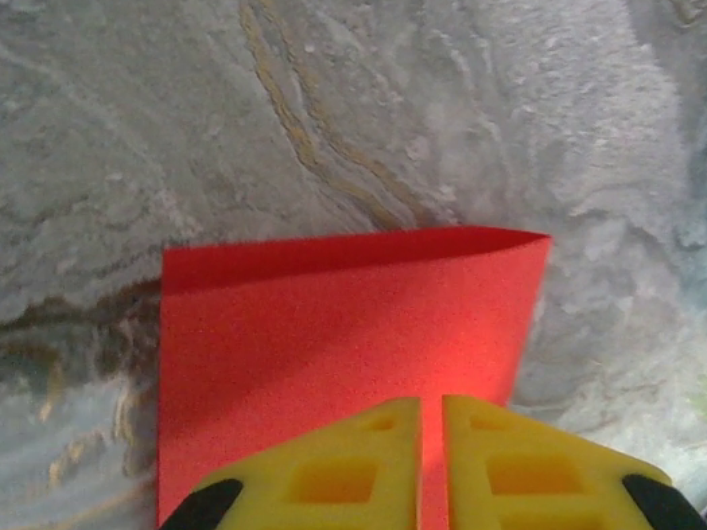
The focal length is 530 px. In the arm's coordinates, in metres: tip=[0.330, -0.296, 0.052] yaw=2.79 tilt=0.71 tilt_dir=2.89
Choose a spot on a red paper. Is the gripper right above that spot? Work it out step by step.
Red paper: pixel (290, 335)
Where the gripper would land: (336, 345)
Error right in the picture ≈ -0.011 m
Error up in the picture ≈ 0.007 m
Picture right, in the arm's axes = (cos(yaw), sin(yaw)) = (cos(2.79), sin(2.79)) = (-0.939, 0.344)
Picture up, in the arm's axes = (-sin(yaw), cos(yaw)) = (-0.344, -0.939)
Move = error right × picture right + error up × picture up = -0.011 × (-0.939, 0.344) + 0.007 × (-0.344, -0.939) = (0.008, -0.010) m
Goal = tip + move = (0.330, -0.296) + (0.008, -0.010) = (0.338, -0.306) m
Distance to move = √(0.008² + (-0.010)²) = 0.013 m
Lined up (within 0.02 m)? 0.013 < 0.02, so yes
